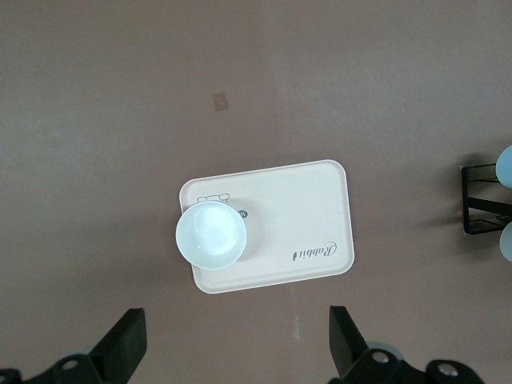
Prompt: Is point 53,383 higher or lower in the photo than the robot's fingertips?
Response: Lower

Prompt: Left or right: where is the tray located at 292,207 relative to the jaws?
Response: Right

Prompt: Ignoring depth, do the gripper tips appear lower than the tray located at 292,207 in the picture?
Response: Yes

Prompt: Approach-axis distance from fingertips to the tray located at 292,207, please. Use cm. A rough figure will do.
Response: About 42 cm

